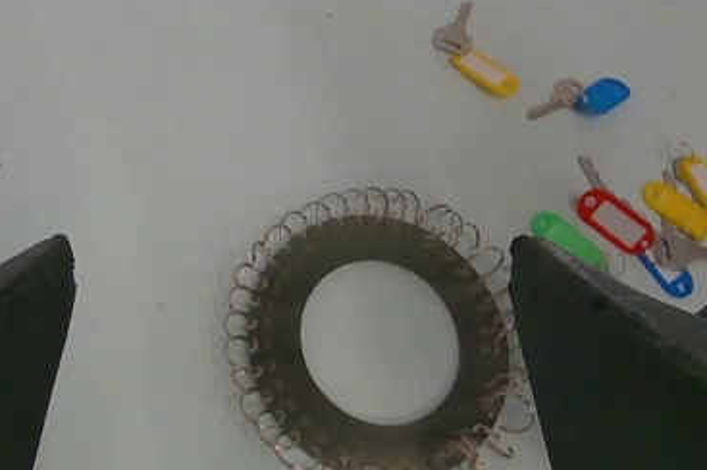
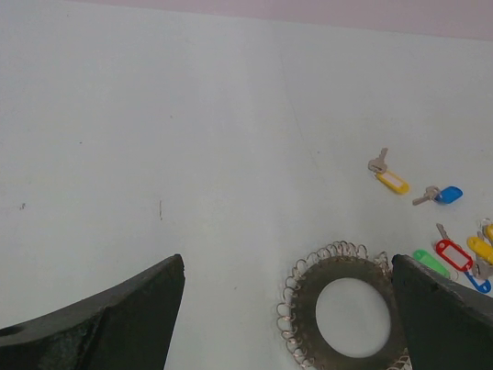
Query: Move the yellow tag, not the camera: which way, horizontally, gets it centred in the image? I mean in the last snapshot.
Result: left
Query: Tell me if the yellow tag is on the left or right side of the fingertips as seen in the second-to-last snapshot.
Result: right
